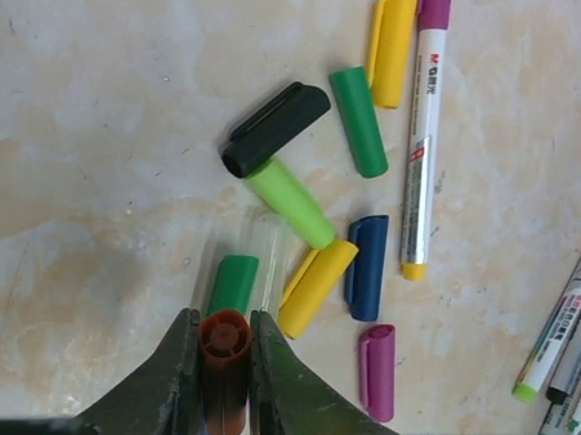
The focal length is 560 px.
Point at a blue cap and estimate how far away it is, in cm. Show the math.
Location: (370, 227)
Endpoints: (358, 319), (369, 217)
Apparent size = sqrt((369 - 358)^2 + (319 - 217)^2) = 103 px
Real size ≈ 4.1 cm
Distance = focal length * real size / apparent size = 560 * 4.1 / 103 = 22.3 cm
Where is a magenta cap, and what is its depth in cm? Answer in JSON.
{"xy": [378, 339], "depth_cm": 22.5}
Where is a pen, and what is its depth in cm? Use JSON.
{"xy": [419, 210], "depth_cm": 22.7}
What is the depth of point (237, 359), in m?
0.119
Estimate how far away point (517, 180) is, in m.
0.274
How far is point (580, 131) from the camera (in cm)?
29.8
